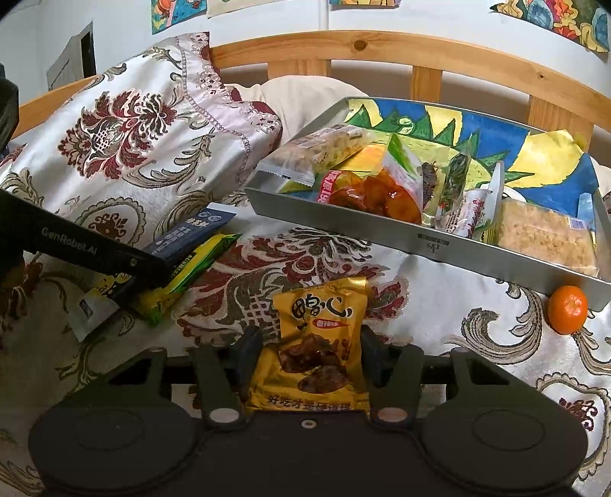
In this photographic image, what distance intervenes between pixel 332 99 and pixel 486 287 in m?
0.356

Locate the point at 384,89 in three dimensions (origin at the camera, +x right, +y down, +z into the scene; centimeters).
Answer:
(12.5, -25.8, 39.9)

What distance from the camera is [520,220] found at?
0.191 meters

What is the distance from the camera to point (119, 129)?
0.319 m

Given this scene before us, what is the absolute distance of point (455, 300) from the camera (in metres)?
0.172

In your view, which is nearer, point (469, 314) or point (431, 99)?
point (469, 314)

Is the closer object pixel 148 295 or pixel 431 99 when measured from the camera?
pixel 148 295

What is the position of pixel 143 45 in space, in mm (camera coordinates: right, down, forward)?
(-502, -637, 614)

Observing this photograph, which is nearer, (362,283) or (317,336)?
(317,336)

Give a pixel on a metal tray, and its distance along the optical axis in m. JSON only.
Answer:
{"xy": [382, 237], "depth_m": 0.219}

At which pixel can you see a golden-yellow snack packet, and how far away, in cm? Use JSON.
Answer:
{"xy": [321, 317], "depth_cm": 14.5}

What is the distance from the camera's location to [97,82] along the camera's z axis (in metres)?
0.299

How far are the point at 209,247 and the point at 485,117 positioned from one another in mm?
375

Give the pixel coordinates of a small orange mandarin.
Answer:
(567, 309)

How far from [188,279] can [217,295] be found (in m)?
0.027

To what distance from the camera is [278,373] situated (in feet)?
0.396

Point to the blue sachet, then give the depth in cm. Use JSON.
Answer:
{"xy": [190, 229], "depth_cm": 23.7}

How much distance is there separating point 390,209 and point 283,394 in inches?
5.76

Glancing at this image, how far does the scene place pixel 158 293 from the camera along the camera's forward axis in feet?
0.586

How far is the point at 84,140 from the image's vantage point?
0.930 ft

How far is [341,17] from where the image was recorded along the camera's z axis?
1.304 ft
